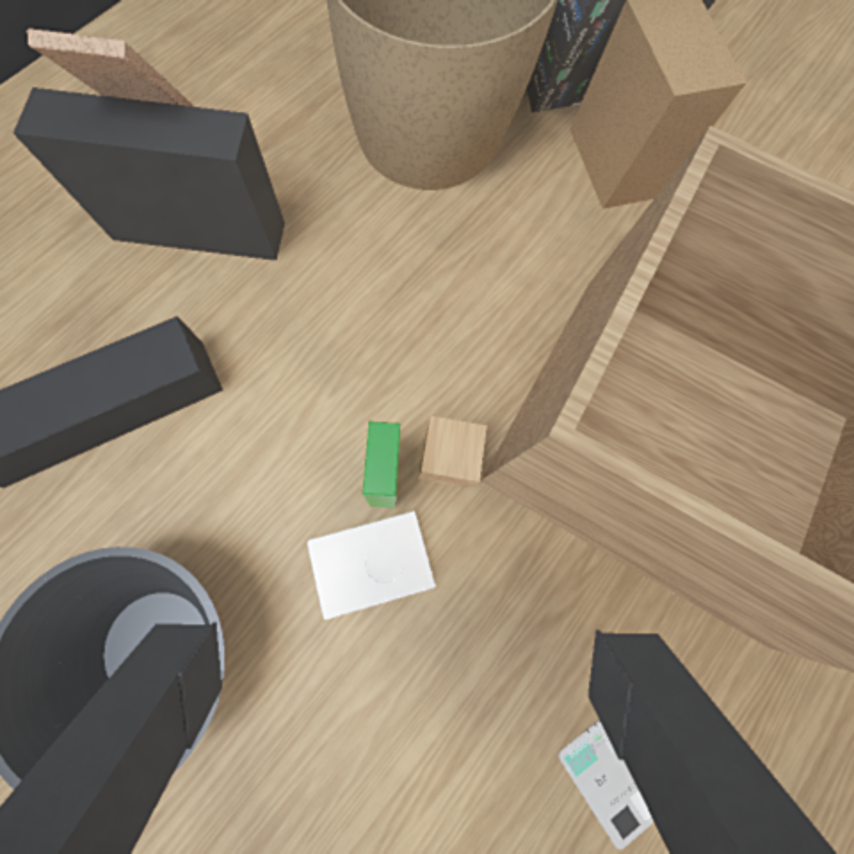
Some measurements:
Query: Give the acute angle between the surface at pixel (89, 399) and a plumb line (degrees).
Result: Around 90 degrees
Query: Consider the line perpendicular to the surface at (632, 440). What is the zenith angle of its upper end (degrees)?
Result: Around 0 degrees
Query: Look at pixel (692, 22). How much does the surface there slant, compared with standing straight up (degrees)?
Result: Around 90 degrees
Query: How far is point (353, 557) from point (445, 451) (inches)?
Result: Around 3.3 inches
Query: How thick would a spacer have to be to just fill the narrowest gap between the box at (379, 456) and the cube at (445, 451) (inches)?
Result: Around 0.5 inches
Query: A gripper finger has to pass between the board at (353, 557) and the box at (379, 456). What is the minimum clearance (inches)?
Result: Around 0.2 inches
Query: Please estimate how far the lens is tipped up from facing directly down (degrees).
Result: Around 15 degrees
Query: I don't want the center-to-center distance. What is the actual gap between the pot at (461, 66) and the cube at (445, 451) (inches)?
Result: Around 7.1 inches
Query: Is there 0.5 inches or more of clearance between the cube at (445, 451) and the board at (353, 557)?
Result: Yes
